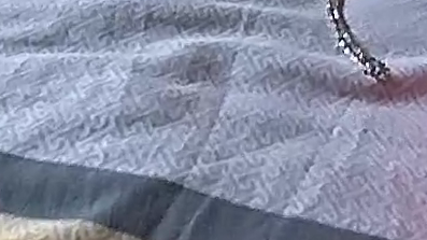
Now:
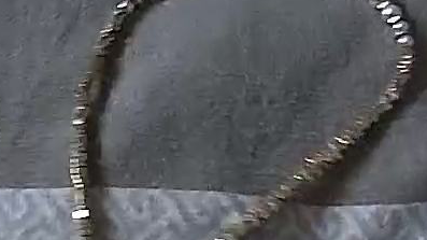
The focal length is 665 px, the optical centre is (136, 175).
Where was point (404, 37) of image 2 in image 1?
out of view
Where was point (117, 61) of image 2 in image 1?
out of view
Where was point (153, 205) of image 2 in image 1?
out of view
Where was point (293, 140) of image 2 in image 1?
out of view
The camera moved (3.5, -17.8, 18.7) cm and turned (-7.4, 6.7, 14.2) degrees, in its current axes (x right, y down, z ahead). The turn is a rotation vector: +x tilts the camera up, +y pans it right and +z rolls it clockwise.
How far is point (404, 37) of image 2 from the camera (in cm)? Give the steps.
Match in image 1: out of view, so can't triangulate
Depth ≈ 13.1 cm
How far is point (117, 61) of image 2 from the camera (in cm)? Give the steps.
Match in image 1: out of view, so can't triangulate
Depth ≈ 13.8 cm
